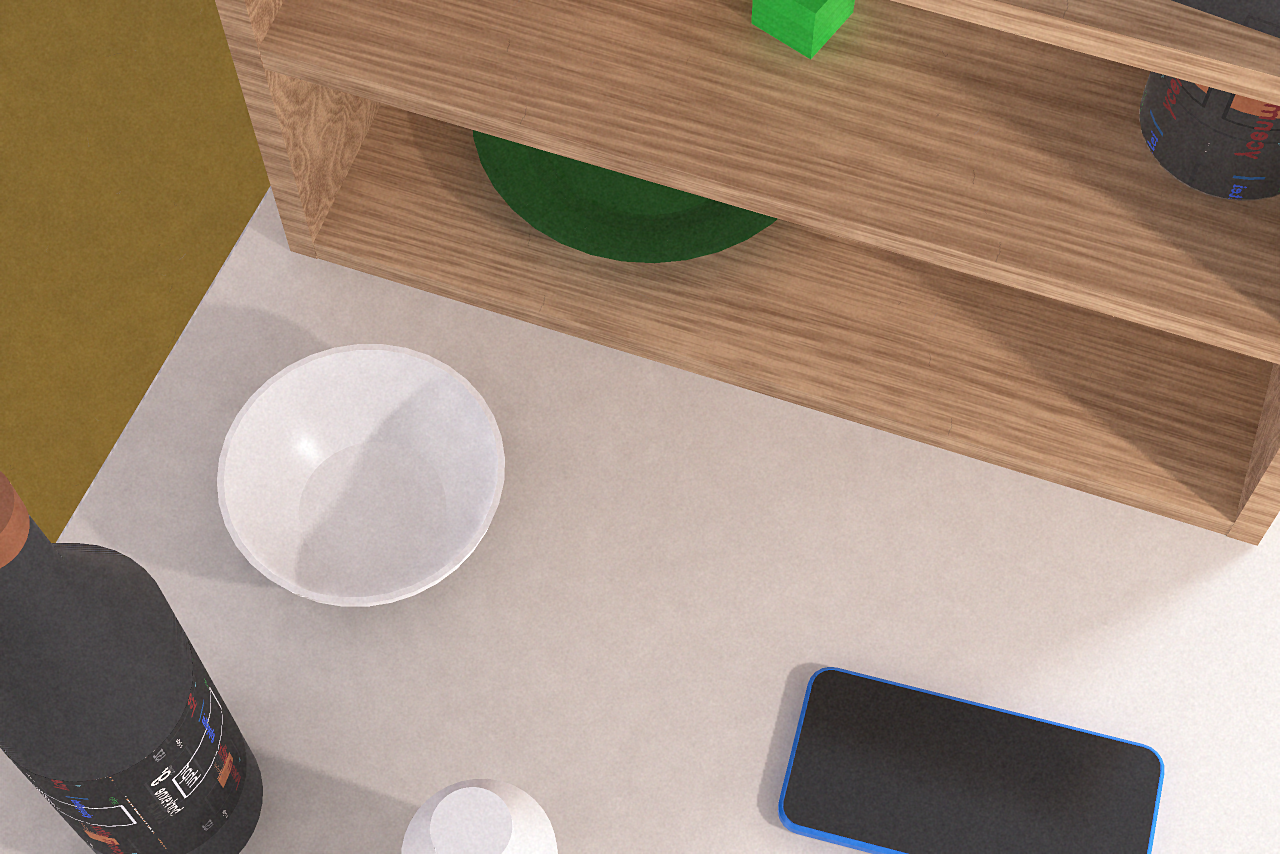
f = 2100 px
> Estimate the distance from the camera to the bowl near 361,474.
95.7 cm.
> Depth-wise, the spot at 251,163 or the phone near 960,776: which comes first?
The phone near 960,776.
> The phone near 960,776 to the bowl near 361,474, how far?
29.9 cm.
